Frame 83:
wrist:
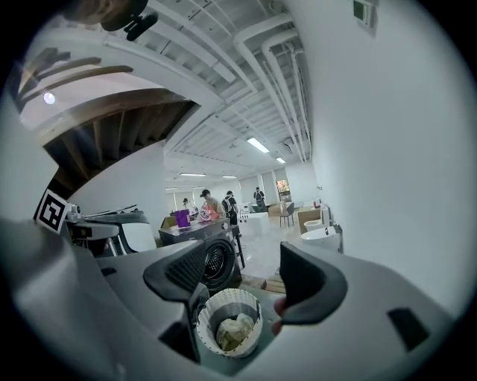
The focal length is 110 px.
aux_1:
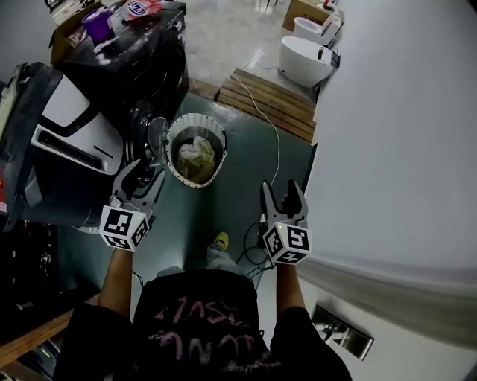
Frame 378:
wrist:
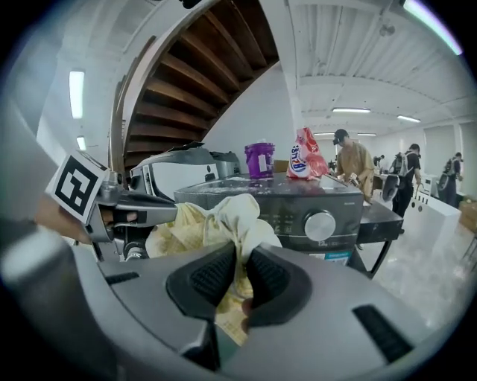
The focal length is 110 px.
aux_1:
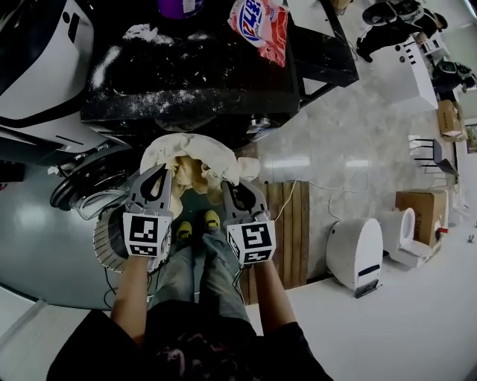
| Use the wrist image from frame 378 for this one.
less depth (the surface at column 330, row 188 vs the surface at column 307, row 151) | surface at column 330, row 188 |
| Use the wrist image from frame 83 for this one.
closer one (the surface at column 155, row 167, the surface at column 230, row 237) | surface at column 230, row 237 |
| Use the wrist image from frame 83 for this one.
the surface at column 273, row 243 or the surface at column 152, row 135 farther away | surface at column 273, row 243 |
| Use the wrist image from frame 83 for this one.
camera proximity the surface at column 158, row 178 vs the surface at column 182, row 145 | surface at column 158, row 178 |
